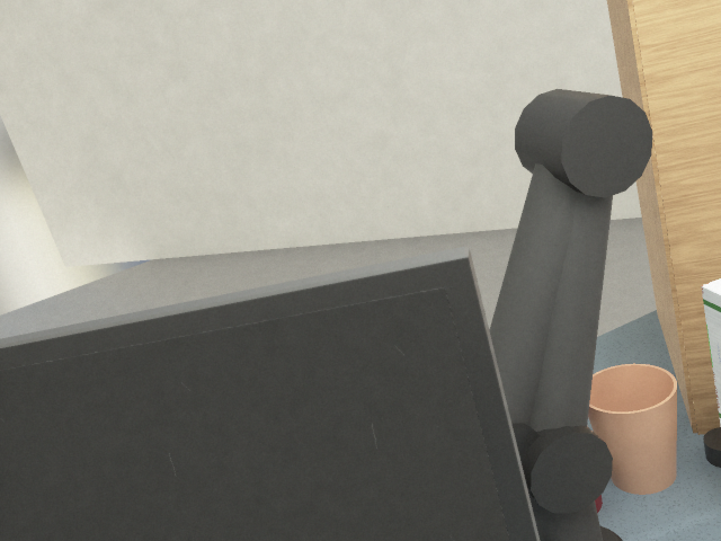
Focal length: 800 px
What's the 3D distance pixel x=620, y=280 to the cup at x=637, y=432? -> The cup at x=637, y=432 lies at a distance from pixel x=620, y=280 of about 2218 mm.
What is the distance between the camera and the cup at x=637, y=432? -> The distance between the lens and the cup at x=637, y=432 is 722 mm.
How far off is pixel x=573, y=515 from whoever took this picture? -> The estimated depth of pixel x=573, y=515 from the camera is 619 mm.
So how far away from us is pixel x=620, y=280 in this picture? -> Looking through the camera, pixel x=620, y=280 is about 2832 mm away.
